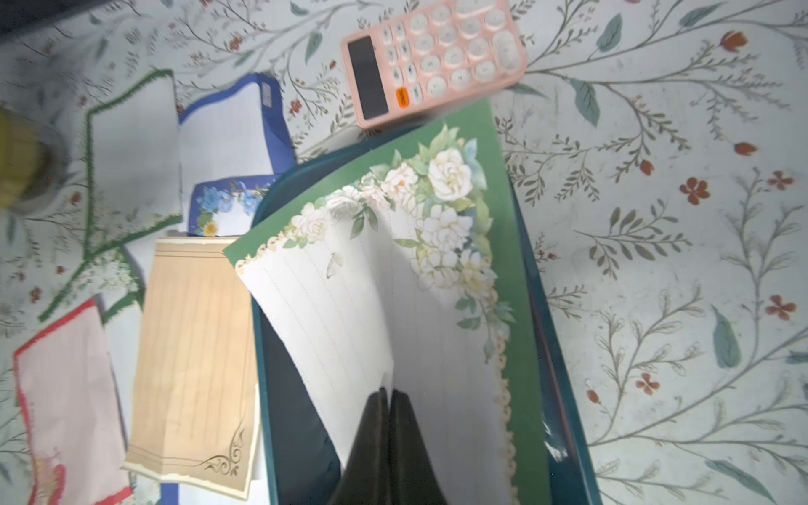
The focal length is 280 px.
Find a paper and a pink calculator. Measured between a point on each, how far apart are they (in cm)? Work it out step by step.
Paper: pixel (195, 409), depth ≈ 23.9 cm
Pink calculator: pixel (444, 53), depth ≈ 22.8 cm
Difference across the image ≈ 34.4 cm
Depth difference = 23.9 - 22.8 = 1.1 cm
Straight-line distance = √(difference across the image² + depth difference²) = √(34.4² + 1.1²) = 34.4 cm
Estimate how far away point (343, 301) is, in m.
0.130
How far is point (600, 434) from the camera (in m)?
0.184
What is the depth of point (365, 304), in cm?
12.3
